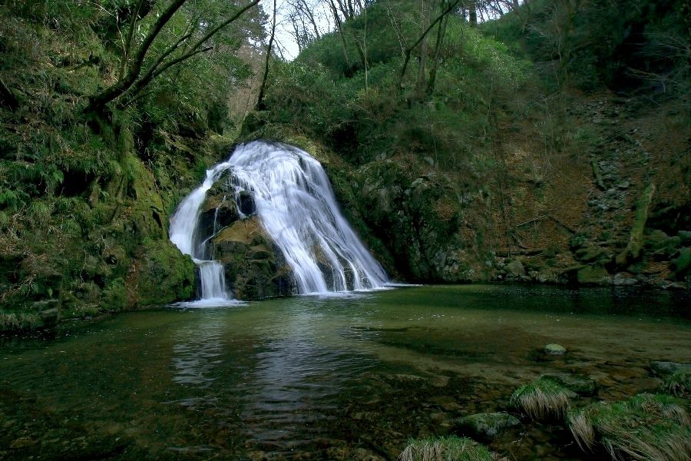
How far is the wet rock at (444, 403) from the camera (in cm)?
335.7
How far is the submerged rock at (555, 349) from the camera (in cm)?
478.5
